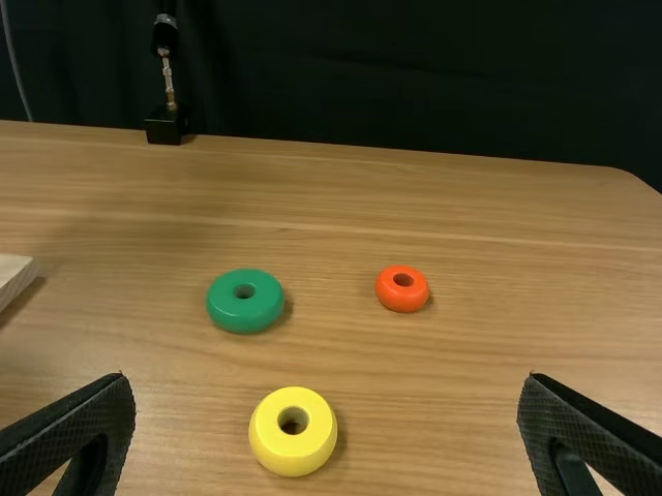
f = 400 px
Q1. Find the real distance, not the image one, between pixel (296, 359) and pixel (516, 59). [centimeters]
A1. 60.6 centimeters

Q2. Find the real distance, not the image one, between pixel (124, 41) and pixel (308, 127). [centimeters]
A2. 32.5 centimeters

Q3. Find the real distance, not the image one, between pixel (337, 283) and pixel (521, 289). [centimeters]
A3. 16.7 centimeters

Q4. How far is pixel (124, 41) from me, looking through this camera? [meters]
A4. 0.641 meters

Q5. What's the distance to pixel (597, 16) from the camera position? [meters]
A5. 0.590 meters

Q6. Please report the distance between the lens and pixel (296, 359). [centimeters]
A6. 28.2 centimeters

